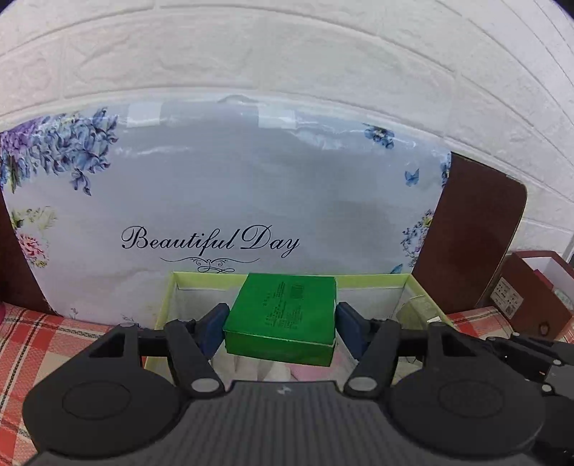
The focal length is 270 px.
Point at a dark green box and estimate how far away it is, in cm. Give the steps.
Location: (282, 317)
Opposite edges: (228, 316), (334, 321)
Span in the image = √((334 − 228)² + (321 − 316)²) = 106 px
Physical span ≈ 5.4 cm
Depth = focal length × physical span ÷ span in the image = 270 × 5.4 ÷ 106 = 13.8 cm
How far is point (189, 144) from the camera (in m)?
0.190
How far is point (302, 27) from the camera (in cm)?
16.8
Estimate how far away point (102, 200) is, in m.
0.197
